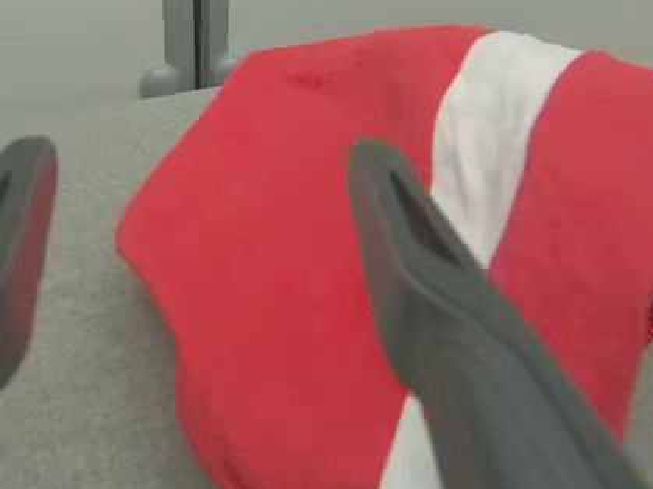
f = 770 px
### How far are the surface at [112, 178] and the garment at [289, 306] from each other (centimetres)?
around 15.1 cm

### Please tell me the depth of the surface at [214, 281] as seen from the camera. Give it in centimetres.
around 21.7 cm

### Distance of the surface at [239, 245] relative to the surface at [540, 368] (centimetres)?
around 15.8 cm

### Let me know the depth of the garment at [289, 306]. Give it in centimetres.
around 21.1 cm

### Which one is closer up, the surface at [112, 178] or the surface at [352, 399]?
the surface at [352, 399]

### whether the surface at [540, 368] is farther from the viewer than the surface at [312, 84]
no

